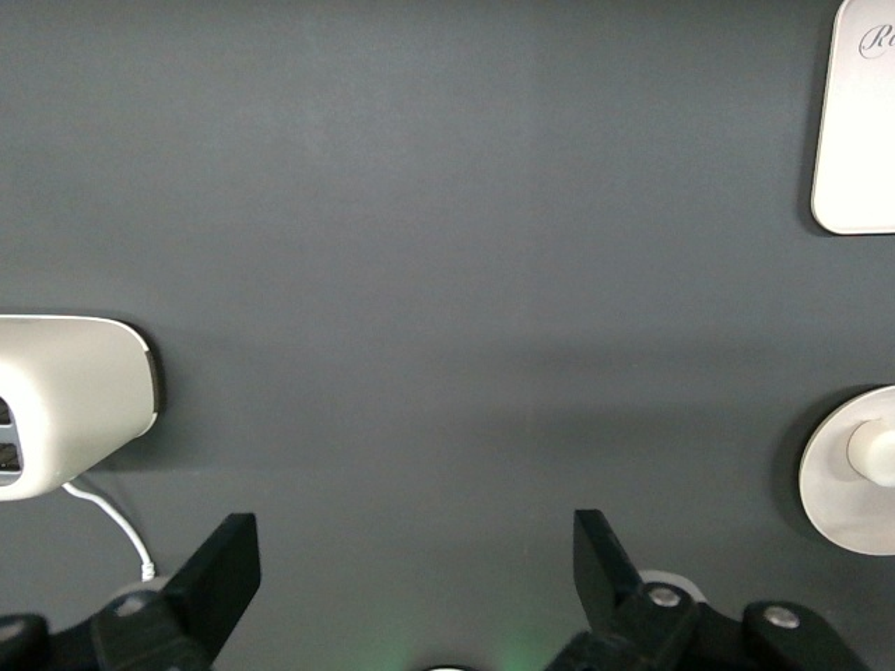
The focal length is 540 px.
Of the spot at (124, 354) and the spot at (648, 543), the spot at (648, 543) is lower.
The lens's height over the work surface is 55.2 cm.
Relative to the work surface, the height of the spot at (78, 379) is 11.0 cm.
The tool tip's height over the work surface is 40.7 cm.
